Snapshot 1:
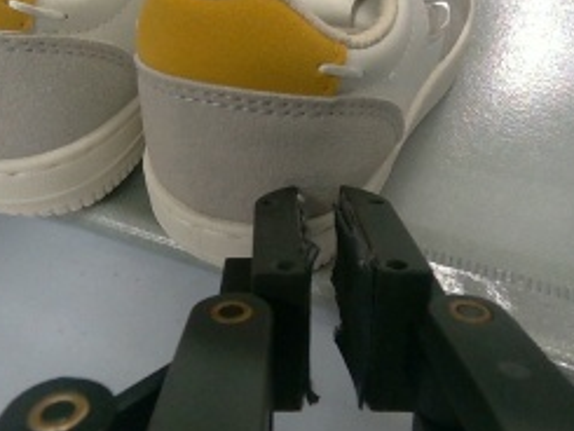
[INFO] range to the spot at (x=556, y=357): 12.5 cm
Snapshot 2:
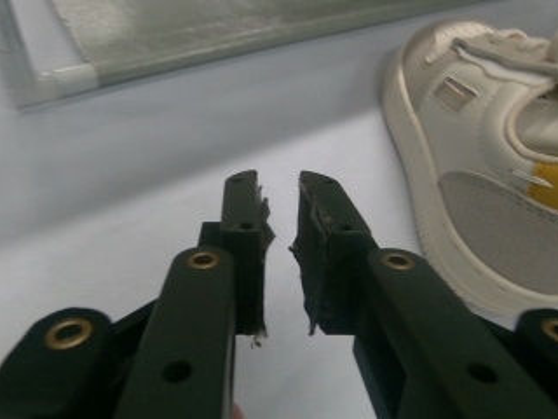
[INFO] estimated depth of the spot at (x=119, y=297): 12.4 cm
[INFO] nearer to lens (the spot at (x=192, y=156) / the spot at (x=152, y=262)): the spot at (x=152, y=262)
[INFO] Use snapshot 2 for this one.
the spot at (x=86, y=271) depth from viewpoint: 12.6 cm
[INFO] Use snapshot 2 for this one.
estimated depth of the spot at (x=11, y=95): 15.1 cm
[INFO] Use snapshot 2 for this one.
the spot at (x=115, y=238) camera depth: 13.5 cm
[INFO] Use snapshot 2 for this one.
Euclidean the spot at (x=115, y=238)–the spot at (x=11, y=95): 8.0 cm
